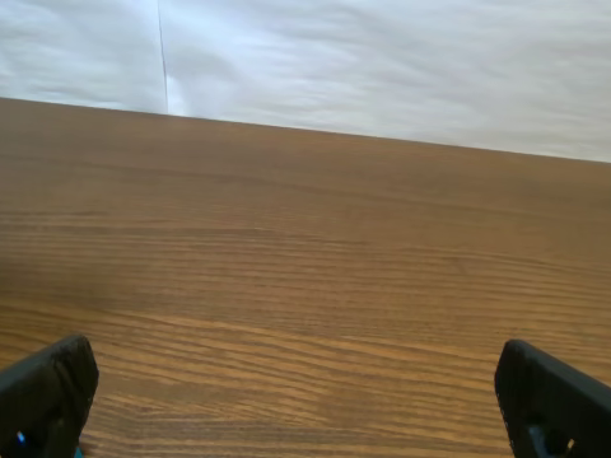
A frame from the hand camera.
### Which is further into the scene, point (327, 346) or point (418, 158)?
Point (418, 158) is deeper.

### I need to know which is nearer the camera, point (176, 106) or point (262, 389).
Point (262, 389) is the nearer one.

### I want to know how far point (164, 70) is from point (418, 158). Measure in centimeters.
Looks like 37.8 centimetres.

